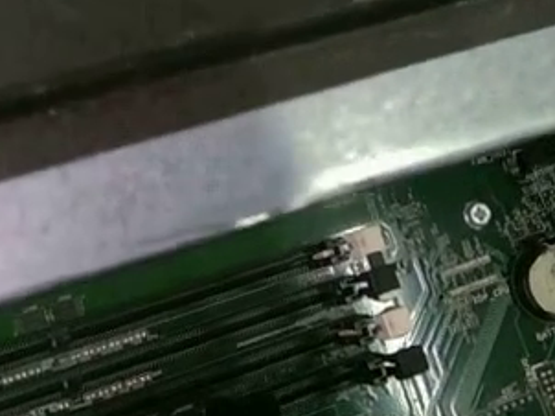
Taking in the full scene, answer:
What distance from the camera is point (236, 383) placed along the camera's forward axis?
0.188 m

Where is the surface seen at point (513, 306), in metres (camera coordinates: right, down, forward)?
(0.064, 0.026, 0.210)

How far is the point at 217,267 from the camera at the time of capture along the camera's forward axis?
0.191 m

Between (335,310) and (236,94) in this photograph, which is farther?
(335,310)

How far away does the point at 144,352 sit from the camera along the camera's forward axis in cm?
18.3

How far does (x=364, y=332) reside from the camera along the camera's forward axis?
18.6cm

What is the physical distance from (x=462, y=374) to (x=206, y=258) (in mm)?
75

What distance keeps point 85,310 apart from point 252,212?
14.8 centimetres

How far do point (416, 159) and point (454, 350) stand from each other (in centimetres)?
16.8

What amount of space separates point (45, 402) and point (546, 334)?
135 mm

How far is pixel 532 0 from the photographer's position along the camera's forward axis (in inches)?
1.96

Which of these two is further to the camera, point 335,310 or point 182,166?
point 335,310

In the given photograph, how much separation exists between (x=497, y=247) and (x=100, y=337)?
0.111 m

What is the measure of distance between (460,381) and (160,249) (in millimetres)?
176

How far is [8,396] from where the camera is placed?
17.5 centimetres

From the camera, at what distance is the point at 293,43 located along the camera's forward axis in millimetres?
45

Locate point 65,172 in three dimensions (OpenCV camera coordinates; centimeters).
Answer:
(-1.2, -0.2, 4.1)

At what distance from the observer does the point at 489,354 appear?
207 mm

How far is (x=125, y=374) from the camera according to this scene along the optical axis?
7.16 inches

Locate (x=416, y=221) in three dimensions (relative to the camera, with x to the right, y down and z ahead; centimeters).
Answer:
(3.8, 0.3, 20.7)

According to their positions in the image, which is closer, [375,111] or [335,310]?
[375,111]
